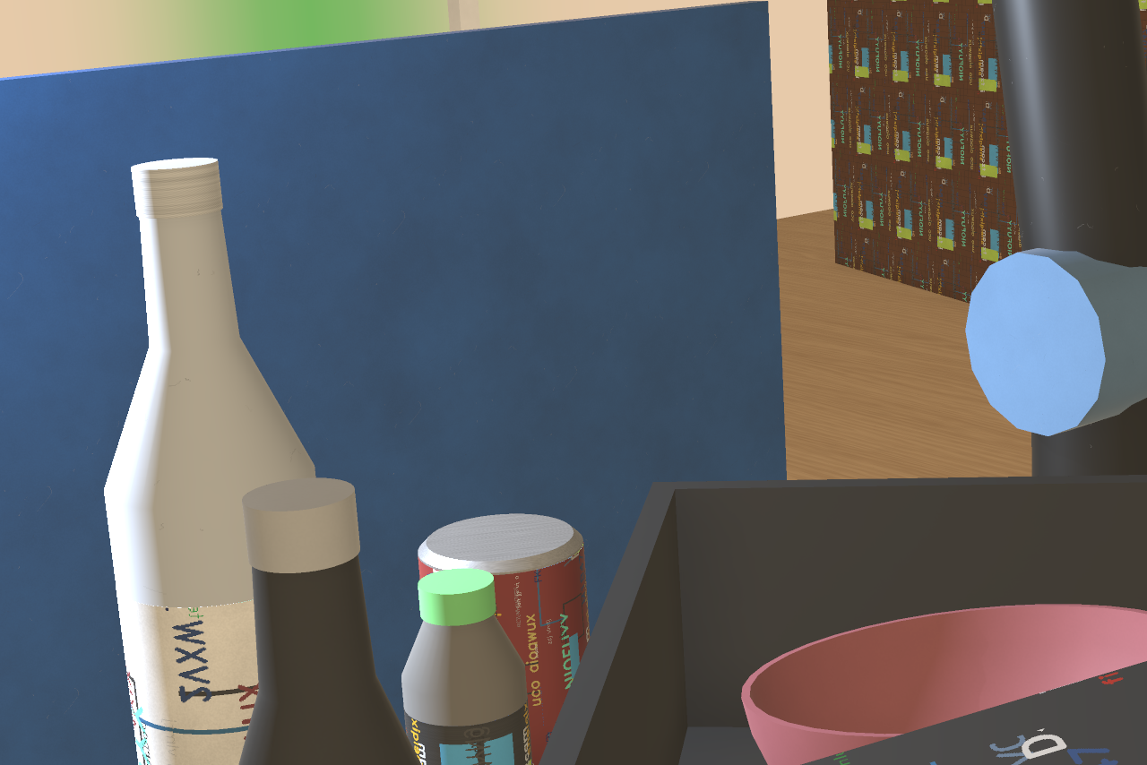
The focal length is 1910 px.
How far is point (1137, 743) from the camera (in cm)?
52.3
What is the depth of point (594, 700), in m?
0.64
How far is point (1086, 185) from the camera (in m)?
0.87
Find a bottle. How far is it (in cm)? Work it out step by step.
Location: (464, 677)
Endpoints: (402, 673), (523, 664)
Size in the image = √((523 − 402)² + (673 − 664)²) = 121 px
Real size ≈ 4.8 cm
Distance = focal length × real size ÷ size in the image = 1910 × 4.8 ÷ 121 = 75.8 cm
